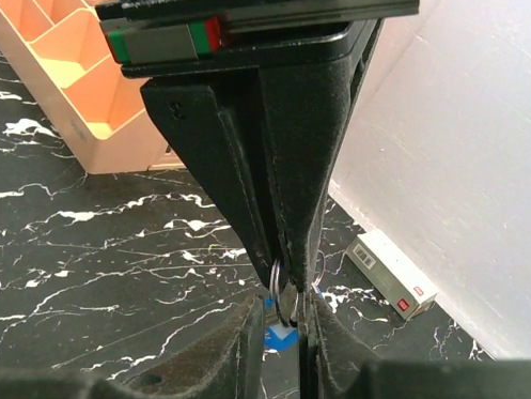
1. how big is the small white box at x=390, y=274 lengthwise
Answer in mm.
~120 mm
2. What's the camera's distance to the small white box at x=390, y=274, in mm?
~500 mm
